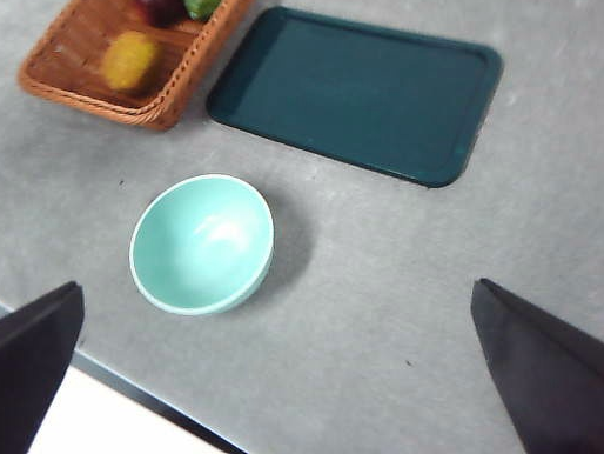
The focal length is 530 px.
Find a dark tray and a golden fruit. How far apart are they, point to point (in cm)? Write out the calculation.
Dark tray: at (356, 93), depth ~ 52.8 cm
Golden fruit: at (129, 60), depth ~ 53.5 cm
Difference in the image plane ~ 23.0 cm
Depth difference = 53.5 - 52.8 = 0.7 cm
Straight-line distance = sqrt(difference in the image plane**2 + depth difference**2) = sqrt(23.0**2 + 0.7**2) = 23.0 cm
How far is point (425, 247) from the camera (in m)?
0.44
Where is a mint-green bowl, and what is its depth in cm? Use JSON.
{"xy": [203, 244], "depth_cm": 48.0}
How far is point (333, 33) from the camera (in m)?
0.57
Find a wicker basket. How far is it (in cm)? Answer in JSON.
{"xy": [69, 54], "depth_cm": 59.9}
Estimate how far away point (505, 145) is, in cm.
47.0
